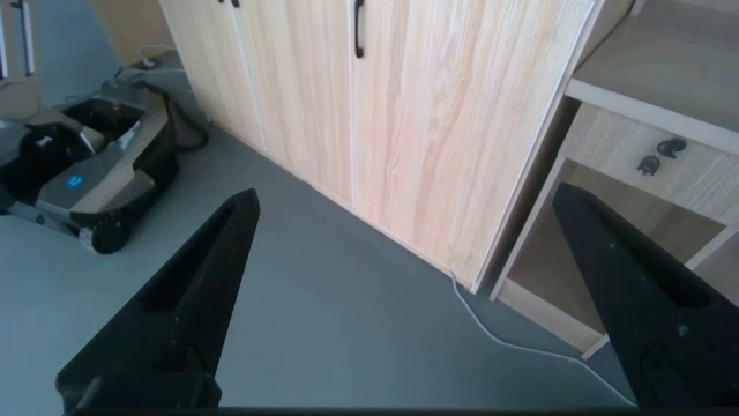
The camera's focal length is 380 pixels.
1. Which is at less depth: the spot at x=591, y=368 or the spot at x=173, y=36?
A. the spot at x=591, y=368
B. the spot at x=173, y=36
A.
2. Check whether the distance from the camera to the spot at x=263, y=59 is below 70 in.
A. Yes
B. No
A.
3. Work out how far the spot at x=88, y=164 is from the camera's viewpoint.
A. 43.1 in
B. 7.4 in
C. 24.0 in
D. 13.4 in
A.
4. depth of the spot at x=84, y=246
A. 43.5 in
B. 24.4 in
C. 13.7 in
A.
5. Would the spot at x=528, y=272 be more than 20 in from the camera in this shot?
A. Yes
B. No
A.
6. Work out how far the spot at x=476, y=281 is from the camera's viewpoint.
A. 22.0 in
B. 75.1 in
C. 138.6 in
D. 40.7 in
D.
